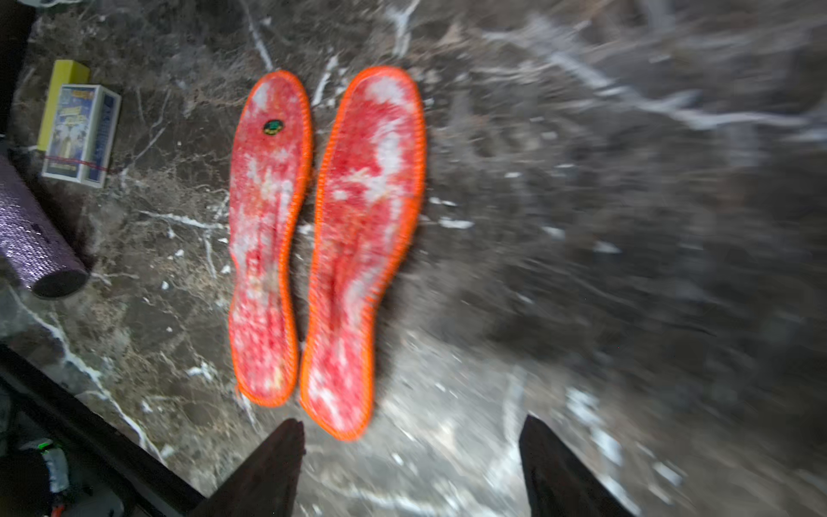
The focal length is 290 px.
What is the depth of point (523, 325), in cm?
17.2
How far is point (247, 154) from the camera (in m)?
0.22
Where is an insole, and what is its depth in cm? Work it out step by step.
Location: (371, 175)
Edge pixels: (315, 241), (401, 261)
Apparent size = sqrt((401 - 315)^2 + (261 - 241)^2) = 88 px
True size ≈ 6.0 cm
Distance = focal length * true size / apparent size = 290 * 6.0 / 88 = 19.8 cm
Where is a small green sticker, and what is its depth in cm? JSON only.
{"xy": [274, 126], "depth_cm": 22.0}
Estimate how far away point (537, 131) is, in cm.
17.6
